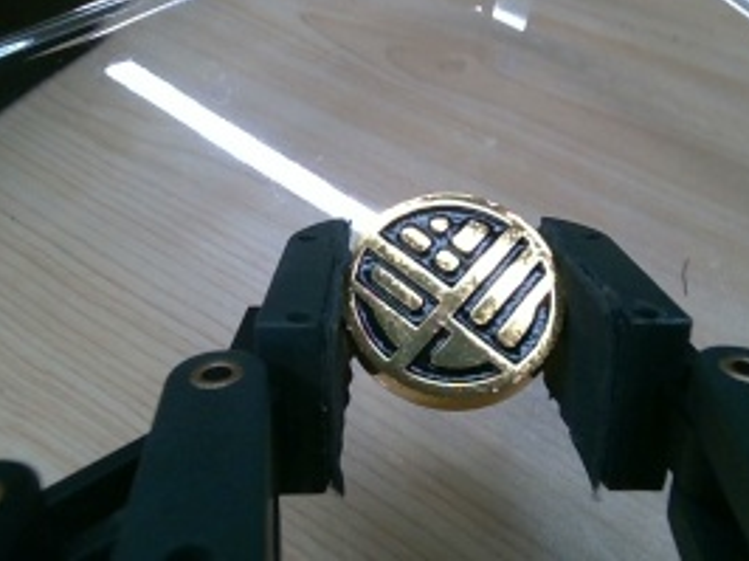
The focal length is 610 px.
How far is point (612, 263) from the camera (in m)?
0.083
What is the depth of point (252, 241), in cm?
16.6
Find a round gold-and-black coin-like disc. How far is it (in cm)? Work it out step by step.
Position in the image: (451, 286)
Edge pixels: (453, 195), (453, 407)
Apparent size = 407 - 195 = 212 px
Real size ≈ 3.1 cm
Depth = focal length × real size / apparent size = 610 × 3.1 / 212 = 8.9 cm
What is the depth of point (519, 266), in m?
0.087
